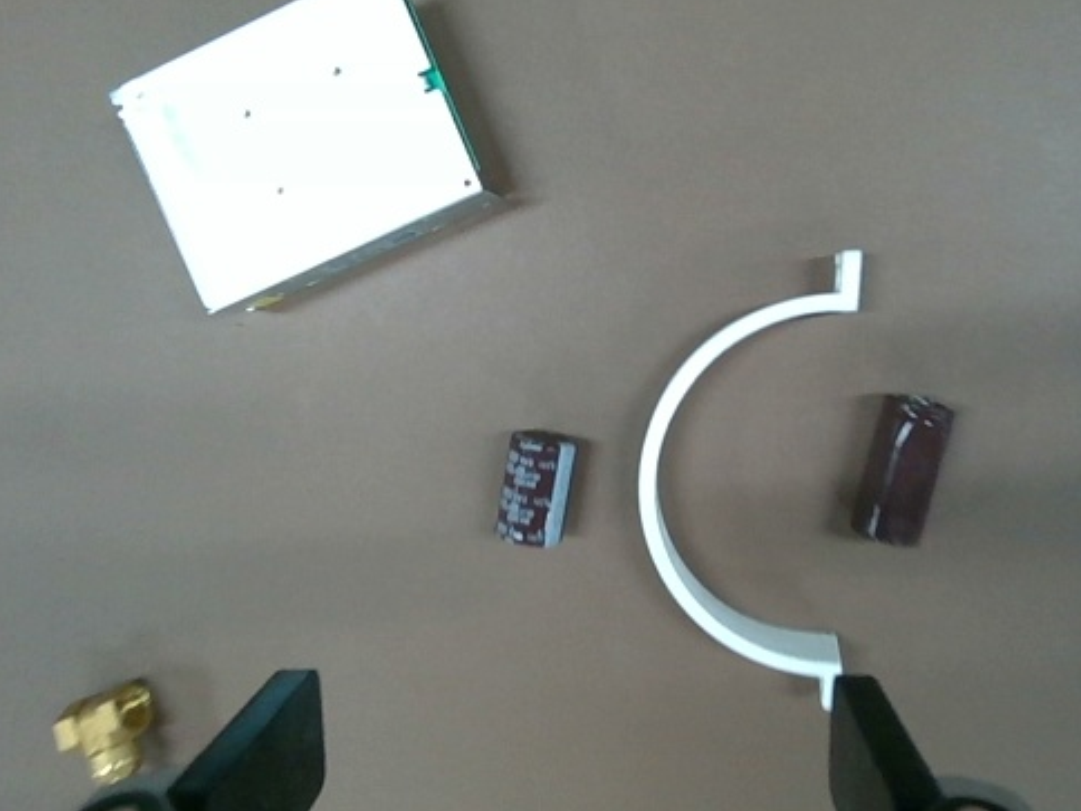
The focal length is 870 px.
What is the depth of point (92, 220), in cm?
40.1
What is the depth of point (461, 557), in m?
0.409
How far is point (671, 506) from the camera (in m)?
0.398
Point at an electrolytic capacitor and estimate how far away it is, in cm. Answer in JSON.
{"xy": [534, 488], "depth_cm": 37.3}
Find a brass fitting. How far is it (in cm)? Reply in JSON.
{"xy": [106, 727], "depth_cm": 41.0}
